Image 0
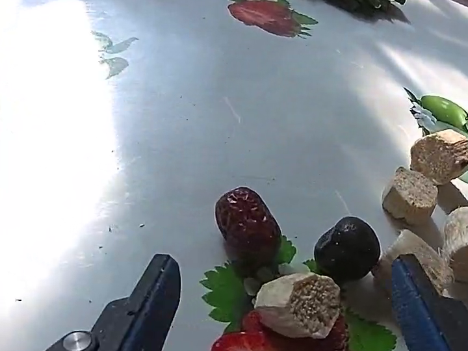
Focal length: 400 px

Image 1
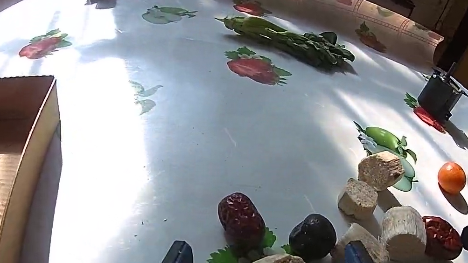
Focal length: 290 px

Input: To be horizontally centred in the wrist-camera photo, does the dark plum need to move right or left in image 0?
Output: left
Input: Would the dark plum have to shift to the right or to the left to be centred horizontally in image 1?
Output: left
